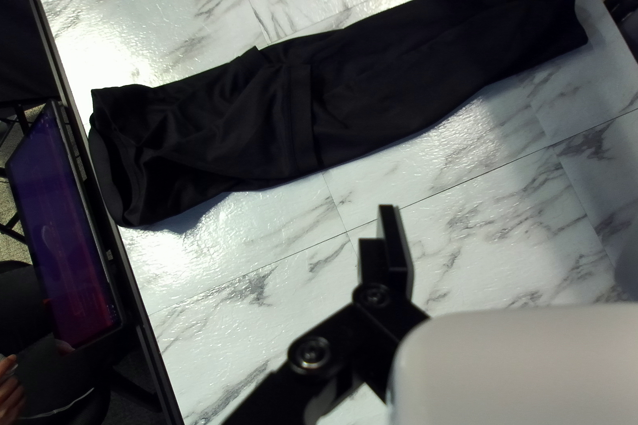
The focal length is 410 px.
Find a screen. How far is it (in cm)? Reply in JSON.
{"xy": [63, 228], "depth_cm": 63.5}
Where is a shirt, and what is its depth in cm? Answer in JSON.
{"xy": [366, 95], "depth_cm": 58.8}
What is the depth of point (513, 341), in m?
0.073
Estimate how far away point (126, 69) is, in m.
0.635
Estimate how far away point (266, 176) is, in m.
0.580
